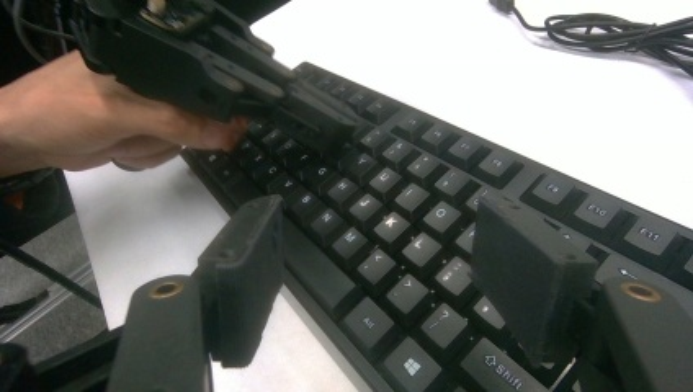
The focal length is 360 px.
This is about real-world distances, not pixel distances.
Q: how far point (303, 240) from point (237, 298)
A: 113mm
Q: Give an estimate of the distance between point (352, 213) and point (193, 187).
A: 142mm
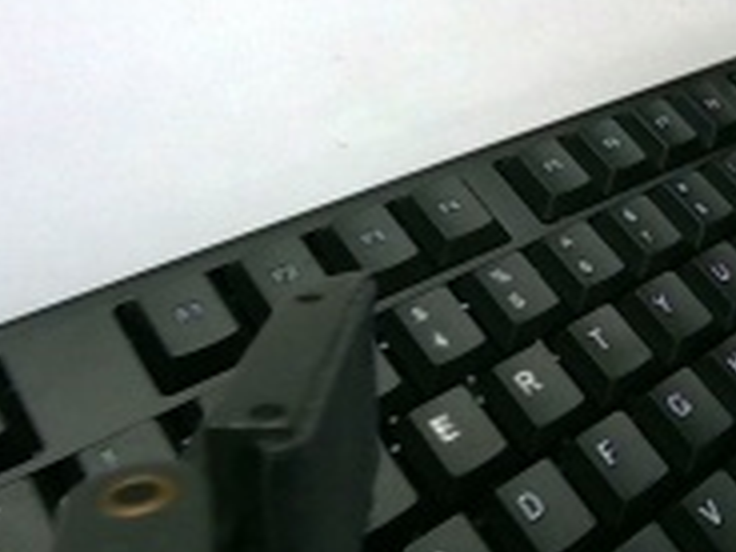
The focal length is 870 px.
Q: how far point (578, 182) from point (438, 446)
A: 73mm
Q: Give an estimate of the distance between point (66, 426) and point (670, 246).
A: 122mm
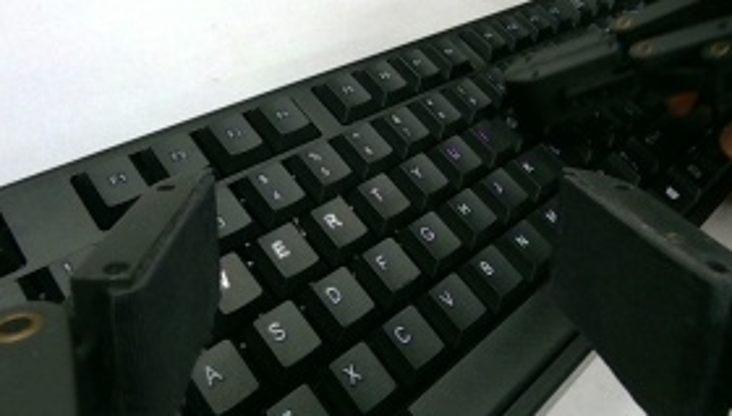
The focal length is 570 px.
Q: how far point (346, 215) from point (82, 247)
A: 72mm
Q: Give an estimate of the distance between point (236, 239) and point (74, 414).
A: 102mm
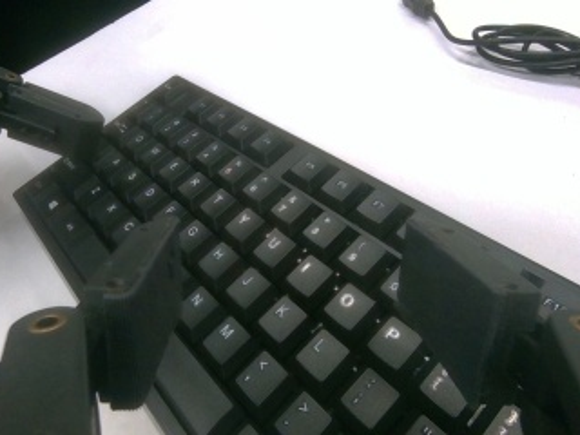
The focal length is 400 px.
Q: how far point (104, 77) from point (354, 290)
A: 283mm
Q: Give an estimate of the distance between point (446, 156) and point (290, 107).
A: 97mm
